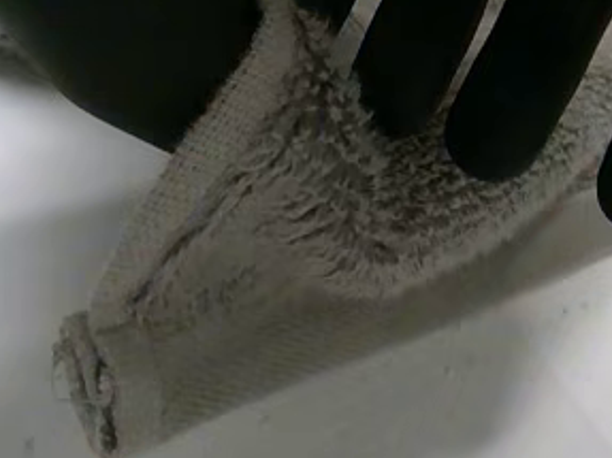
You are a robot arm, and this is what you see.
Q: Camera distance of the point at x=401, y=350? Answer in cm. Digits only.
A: 16
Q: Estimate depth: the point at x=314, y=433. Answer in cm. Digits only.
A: 14
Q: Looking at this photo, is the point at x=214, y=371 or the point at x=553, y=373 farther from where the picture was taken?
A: point at x=553, y=373
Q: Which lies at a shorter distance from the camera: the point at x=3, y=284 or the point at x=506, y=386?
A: point at x=3, y=284
